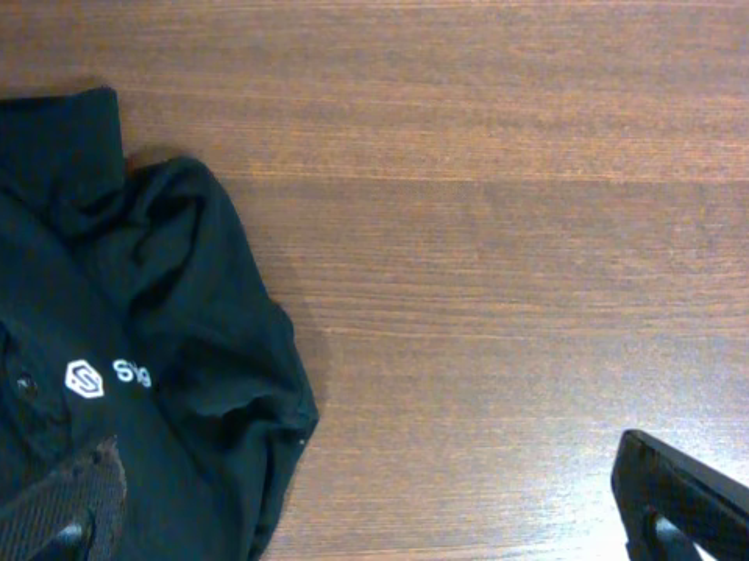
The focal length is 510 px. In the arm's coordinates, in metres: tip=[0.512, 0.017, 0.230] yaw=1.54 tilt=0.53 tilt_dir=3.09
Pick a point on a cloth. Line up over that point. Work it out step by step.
Cloth: pixel (130, 345)
Going straight down, the gripper lands at: (366, 359)
Offset right in the picture ~ -0.129 m
Offset up in the picture ~ 0.011 m
Picture right, in the arm's axes = (cos(yaw), sin(yaw)) = (cos(1.54), sin(1.54)) = (0.031, 1.000)
Picture up, in the arm's axes = (-sin(yaw), cos(yaw)) = (-1.000, 0.031)
Move = offset right * picture right + offset up * picture up = -0.129 * (0.031, 1.000) + 0.011 * (-1.000, 0.031) = (-0.015, -0.129) m
Goal = tip + move = (0.512, 0.017) + (-0.015, -0.129) = (0.497, -0.112) m
Distance to move = sqrt((-0.015)**2 + (-0.129)**2) = 0.130 m
Already lined up (within 0.02 m)? 0.130 >= 0.02, so no
